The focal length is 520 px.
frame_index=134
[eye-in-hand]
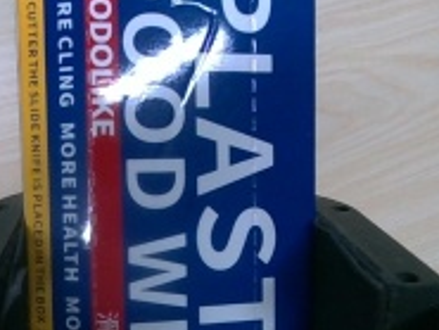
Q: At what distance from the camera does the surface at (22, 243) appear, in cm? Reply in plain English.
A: 8.3 cm, roughly.
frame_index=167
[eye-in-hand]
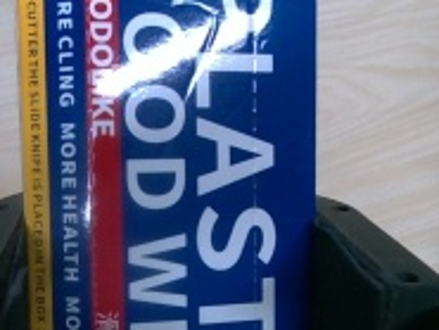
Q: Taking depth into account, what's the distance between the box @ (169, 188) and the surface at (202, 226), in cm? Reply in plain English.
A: I'd say 0.9 cm.
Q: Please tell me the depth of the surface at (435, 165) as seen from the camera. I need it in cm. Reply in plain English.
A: Roughly 40.2 cm from the viewpoint.
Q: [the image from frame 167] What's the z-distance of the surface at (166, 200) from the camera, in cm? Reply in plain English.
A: Maybe 8.7 cm.
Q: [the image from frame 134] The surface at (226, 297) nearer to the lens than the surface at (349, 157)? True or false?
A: True.
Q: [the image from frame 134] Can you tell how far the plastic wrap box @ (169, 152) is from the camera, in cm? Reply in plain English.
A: The plastic wrap box @ (169, 152) sits about 8.7 cm away.
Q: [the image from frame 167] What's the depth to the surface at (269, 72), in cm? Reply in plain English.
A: Close to 9.3 cm.
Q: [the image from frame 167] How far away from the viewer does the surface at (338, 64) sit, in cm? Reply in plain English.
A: Roughly 36.6 cm.
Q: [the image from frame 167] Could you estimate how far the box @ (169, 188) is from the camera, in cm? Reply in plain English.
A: Close to 8.7 cm.
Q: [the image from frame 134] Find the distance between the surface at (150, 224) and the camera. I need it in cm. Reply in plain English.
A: Somewhere near 8.5 cm.
